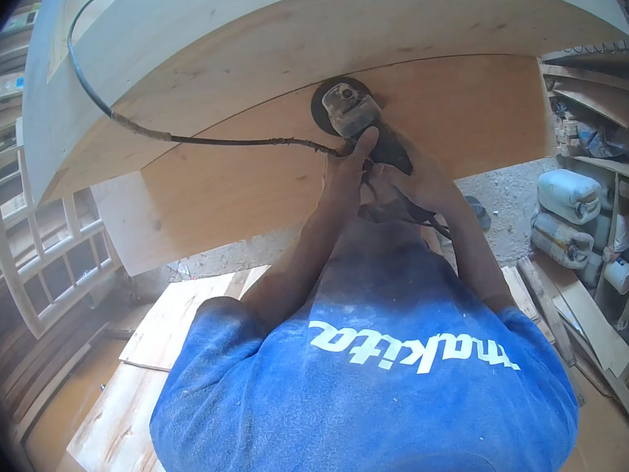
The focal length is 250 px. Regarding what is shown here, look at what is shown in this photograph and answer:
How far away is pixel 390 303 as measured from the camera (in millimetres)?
283

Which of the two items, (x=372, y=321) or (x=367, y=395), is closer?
(x=367, y=395)

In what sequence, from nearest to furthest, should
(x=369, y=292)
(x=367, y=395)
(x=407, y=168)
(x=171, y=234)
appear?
1. (x=367, y=395)
2. (x=369, y=292)
3. (x=407, y=168)
4. (x=171, y=234)

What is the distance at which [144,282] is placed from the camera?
5.648 ft

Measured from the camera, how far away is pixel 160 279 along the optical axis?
5.471 ft

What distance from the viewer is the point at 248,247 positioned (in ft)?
4.96

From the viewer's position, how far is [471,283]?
32.7cm

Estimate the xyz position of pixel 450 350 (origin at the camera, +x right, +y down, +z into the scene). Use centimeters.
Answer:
(12.9, 11.2, 20.0)

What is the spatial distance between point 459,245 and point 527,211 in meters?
1.45

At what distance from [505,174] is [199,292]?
2055 millimetres

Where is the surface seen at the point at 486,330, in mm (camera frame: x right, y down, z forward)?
(204, 115, 238)

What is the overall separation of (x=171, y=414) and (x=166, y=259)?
545 mm

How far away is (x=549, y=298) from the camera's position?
1059 millimetres

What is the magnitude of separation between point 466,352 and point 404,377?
72mm

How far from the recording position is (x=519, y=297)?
118.3 centimetres

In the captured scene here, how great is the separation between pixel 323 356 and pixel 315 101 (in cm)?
40.6

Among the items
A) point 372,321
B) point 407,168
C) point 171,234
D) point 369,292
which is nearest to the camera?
point 372,321

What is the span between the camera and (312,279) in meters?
0.37

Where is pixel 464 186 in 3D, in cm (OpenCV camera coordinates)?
(84.5, -28.2, 123.9)

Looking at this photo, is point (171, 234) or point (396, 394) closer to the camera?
point (396, 394)

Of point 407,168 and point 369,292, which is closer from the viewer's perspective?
point 369,292

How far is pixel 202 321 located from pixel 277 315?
115 mm

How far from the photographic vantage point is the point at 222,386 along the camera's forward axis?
187 millimetres
